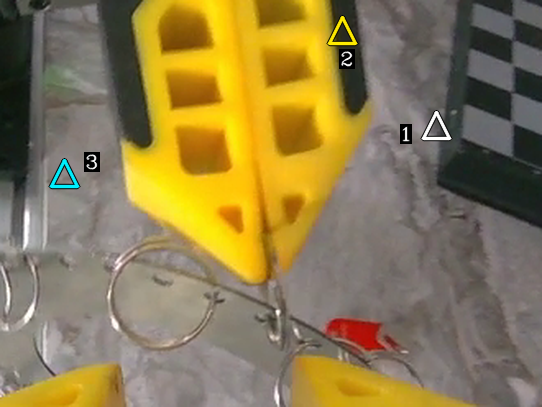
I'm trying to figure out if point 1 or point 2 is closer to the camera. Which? Point 2.
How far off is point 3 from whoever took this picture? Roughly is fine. Approximately 42 centimetres.
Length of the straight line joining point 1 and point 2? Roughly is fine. Approximately 46 centimetres.
